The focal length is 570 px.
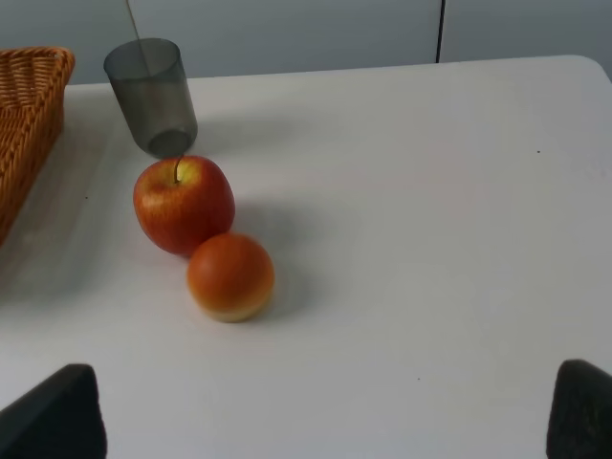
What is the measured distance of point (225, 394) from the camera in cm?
39.9

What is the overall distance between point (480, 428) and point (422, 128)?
30.4 cm

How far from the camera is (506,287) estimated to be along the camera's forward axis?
43.8 cm

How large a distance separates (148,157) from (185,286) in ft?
0.56

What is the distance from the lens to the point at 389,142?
56.1cm

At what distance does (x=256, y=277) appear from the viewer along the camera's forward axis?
418mm

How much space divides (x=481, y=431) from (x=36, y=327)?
0.33 meters

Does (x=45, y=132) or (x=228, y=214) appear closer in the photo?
(x=228, y=214)

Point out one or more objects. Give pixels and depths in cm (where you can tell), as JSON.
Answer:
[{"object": "red apple", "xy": [184, 203], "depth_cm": 43.4}, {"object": "dark translucent cup", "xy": [151, 96], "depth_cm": 51.9}, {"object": "wicker basket", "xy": [24, 115]}, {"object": "round orange-peach fruit", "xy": [230, 277], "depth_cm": 40.9}]

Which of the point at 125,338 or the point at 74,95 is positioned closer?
the point at 125,338

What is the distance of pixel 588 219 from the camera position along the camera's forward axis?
0.48 metres

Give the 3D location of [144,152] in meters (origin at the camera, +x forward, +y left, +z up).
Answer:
(0.579, 0.159, 0.081)

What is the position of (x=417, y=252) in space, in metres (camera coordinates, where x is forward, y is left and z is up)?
(0.467, -0.092, -0.016)

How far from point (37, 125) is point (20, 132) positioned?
0.02m

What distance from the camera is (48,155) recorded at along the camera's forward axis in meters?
0.59

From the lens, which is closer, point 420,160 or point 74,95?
point 420,160

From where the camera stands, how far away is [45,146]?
1.874 ft

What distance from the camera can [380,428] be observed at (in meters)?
0.37
